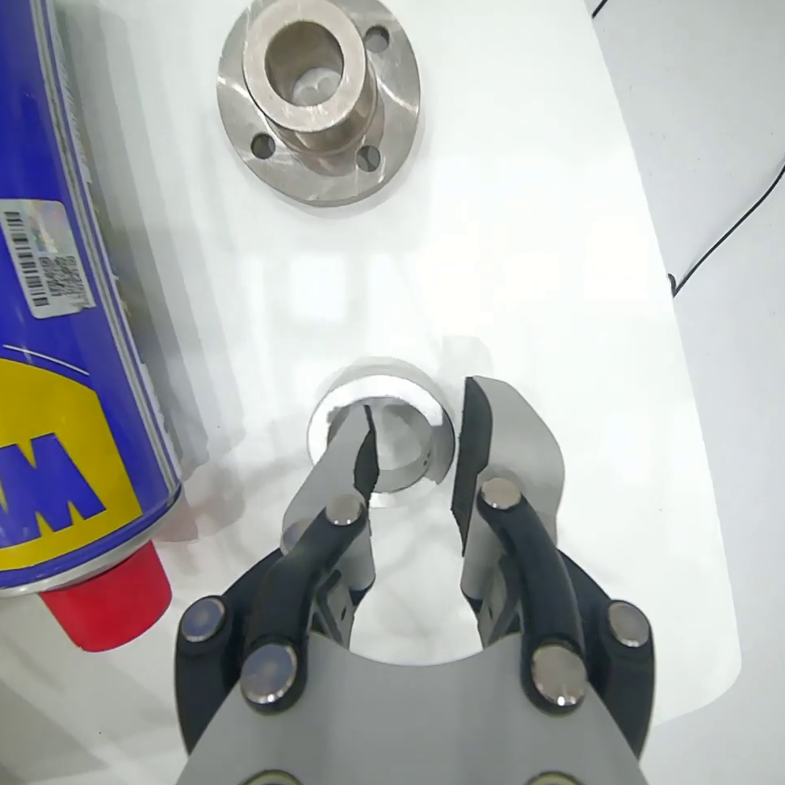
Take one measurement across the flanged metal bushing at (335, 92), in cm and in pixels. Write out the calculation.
True size: about 5.9 cm
Edges: (217, 92), (419, 92)
Size in pixels = 419 - 217 = 202 px
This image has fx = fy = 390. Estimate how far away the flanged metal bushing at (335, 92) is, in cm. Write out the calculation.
Distance from the camera = focal length * true size / size in pixels = 390 * 5.9 / 202 = 11.4 cm
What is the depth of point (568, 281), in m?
0.136
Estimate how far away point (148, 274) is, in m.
0.130
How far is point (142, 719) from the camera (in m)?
0.194
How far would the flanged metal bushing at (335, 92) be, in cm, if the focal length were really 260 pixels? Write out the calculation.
Distance from the camera = focal length * true size / size in pixels = 260 * 5.9 / 202 = 7.6 cm
